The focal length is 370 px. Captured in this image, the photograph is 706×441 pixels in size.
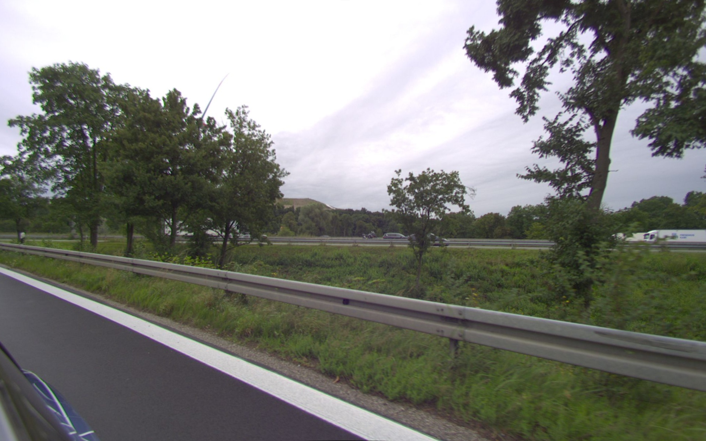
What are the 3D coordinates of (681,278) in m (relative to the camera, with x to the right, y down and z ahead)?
(2.14, 0.36, 2.35)

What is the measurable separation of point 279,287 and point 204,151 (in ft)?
59.3

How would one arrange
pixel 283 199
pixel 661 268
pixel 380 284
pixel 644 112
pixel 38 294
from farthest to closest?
pixel 380 284
pixel 283 199
pixel 38 294
pixel 644 112
pixel 661 268

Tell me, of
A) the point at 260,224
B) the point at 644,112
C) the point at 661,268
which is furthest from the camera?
the point at 260,224

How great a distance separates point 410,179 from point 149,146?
1860 centimetres

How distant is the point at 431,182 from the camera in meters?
28.5

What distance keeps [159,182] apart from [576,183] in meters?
16.2

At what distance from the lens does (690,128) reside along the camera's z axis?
637 cm

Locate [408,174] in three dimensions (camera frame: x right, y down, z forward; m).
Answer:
(4.83, -3.43, 29.08)

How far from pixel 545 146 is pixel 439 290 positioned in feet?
74.9

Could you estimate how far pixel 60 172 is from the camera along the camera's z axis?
76.6ft

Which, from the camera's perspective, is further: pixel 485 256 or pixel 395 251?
pixel 395 251

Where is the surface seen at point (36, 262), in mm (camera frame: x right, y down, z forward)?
(-11316, 1542, 13346)

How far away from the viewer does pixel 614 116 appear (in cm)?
840

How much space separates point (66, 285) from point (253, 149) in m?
13.4

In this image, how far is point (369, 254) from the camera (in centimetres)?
3808

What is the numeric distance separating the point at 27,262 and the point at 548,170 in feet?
59.1

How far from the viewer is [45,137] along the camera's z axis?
24.4 metres

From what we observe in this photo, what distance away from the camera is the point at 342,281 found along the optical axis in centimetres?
3369

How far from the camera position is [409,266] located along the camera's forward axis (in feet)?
110

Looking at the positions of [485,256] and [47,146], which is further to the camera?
[485,256]

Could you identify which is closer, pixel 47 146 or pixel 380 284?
pixel 47 146

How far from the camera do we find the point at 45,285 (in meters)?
9.97
